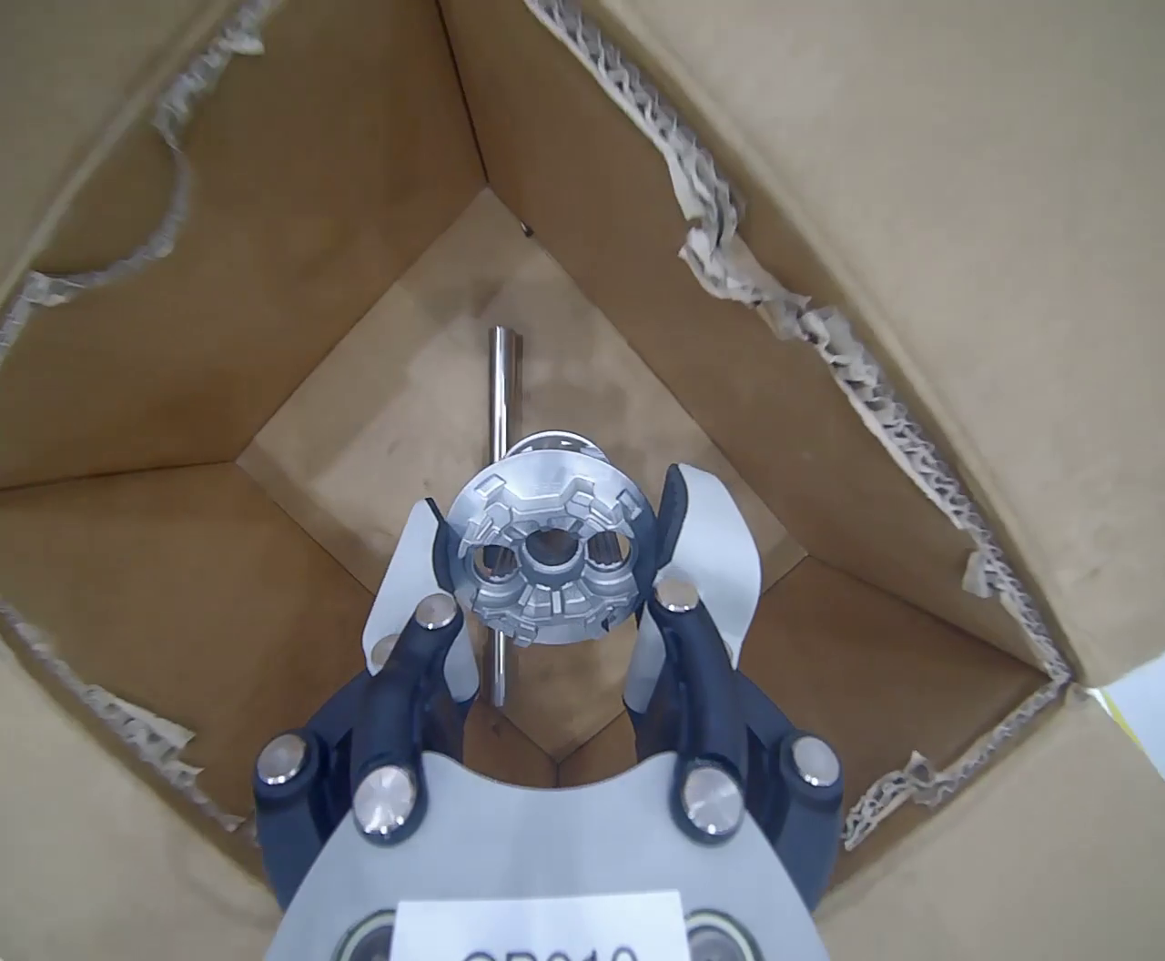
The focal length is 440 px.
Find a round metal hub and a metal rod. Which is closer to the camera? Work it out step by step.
Round metal hub: at (552, 549), depth ≈ 13.0 cm
Metal rod: at (503, 341), depth ≈ 24.5 cm
Comparison: 13.0 < 24.5
Closer to the camera: round metal hub
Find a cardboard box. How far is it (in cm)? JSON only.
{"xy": [228, 415], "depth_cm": 22.7}
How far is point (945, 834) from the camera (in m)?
0.131
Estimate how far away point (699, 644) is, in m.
0.080
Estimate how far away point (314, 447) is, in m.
0.263
